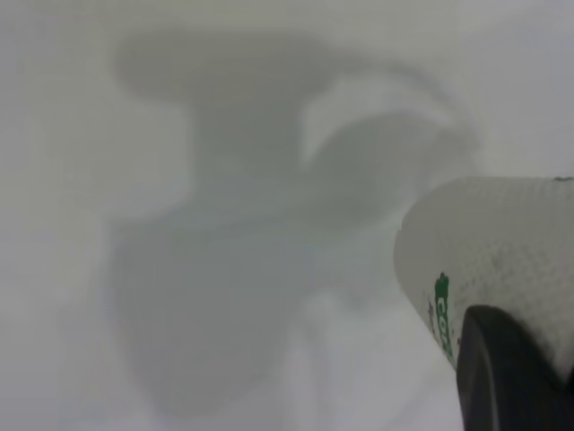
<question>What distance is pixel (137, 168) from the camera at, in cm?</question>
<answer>Approximately 27.1 cm</answer>
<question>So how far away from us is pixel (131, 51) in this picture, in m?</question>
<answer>Approximately 0.262 m</answer>
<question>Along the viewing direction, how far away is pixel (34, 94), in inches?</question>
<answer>Approximately 10.3 in</answer>
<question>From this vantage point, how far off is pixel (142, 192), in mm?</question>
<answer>Approximately 273 mm</answer>
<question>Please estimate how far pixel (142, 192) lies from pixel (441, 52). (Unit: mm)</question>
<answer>Approximately 164 mm</answer>
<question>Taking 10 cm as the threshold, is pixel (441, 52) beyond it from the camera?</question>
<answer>Yes</answer>
